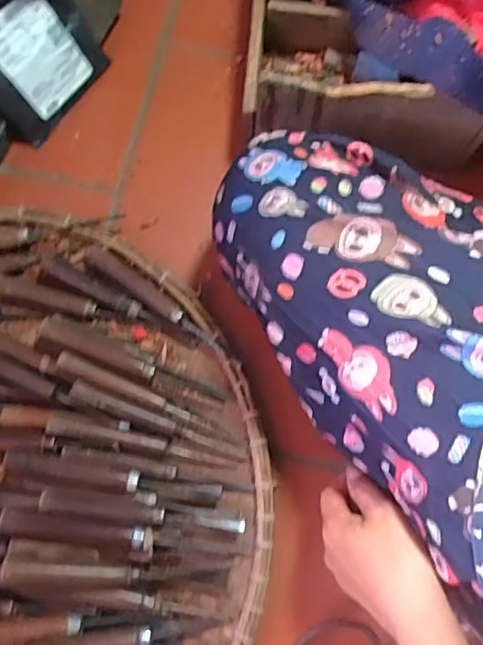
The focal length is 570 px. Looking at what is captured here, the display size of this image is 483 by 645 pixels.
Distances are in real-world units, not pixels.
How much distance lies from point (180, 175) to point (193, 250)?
0.083 meters

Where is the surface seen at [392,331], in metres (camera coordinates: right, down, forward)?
(0.094, 0.006, 0.361)

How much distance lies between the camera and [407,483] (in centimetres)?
36.4

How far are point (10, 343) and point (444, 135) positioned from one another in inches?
17.27

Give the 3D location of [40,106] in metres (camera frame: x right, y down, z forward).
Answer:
(-0.205, -0.221, 0.566)

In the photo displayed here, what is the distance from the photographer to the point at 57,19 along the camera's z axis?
0.542m

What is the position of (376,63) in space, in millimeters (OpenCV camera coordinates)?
(117, -226, 497)

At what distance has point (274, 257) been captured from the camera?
403mm

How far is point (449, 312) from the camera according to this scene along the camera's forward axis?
363 millimetres

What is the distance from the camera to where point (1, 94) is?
543 millimetres

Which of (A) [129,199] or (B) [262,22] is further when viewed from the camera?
(A) [129,199]

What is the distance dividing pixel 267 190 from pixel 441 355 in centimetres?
16.7

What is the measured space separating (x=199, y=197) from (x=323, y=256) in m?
0.224

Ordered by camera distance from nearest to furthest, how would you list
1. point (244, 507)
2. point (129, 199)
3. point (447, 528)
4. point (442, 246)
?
1. point (447, 528)
2. point (442, 246)
3. point (244, 507)
4. point (129, 199)

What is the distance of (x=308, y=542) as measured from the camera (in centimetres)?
50.1

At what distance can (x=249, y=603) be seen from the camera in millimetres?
468

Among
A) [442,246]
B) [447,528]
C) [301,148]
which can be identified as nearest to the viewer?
[447,528]

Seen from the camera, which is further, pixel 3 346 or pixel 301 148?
pixel 3 346

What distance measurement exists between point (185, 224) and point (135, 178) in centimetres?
7.4

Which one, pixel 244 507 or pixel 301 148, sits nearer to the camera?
pixel 301 148

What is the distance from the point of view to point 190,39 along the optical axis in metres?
0.611

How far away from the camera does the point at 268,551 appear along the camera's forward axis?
0.474 meters

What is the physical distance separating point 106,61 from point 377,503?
1.678 ft
